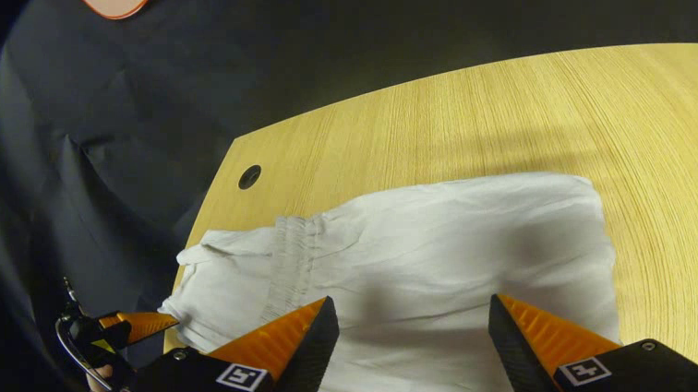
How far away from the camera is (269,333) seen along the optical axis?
117mm

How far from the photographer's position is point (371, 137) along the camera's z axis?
42.0cm

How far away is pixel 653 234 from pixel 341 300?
0.29m

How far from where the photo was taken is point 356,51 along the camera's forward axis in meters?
0.38

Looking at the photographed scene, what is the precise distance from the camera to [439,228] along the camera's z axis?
0.25 metres

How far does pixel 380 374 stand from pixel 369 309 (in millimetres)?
66

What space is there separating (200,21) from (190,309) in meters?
0.51

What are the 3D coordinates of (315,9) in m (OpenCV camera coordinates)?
(-0.057, -0.271, 0.314)

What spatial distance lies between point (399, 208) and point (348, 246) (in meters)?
0.07

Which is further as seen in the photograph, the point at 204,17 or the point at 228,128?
the point at 228,128

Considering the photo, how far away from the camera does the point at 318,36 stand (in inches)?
14.17

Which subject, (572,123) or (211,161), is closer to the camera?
(572,123)

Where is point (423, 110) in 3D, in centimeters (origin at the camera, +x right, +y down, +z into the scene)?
(10.3, -13.8, 39.4)

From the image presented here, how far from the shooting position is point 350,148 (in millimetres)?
432

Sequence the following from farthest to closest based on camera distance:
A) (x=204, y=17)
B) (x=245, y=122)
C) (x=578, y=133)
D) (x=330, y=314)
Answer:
(x=245, y=122) > (x=204, y=17) > (x=578, y=133) > (x=330, y=314)

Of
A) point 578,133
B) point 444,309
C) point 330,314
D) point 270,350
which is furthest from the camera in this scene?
point 578,133

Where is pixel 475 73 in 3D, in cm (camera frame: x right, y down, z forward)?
(18.3, -20.8, 37.5)

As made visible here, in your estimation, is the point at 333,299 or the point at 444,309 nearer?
the point at 444,309

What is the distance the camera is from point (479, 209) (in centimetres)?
24.1

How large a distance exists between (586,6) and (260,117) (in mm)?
605

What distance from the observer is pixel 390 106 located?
0.44 metres

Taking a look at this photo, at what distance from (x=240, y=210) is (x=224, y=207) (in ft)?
0.21

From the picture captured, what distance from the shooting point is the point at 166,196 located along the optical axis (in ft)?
2.18
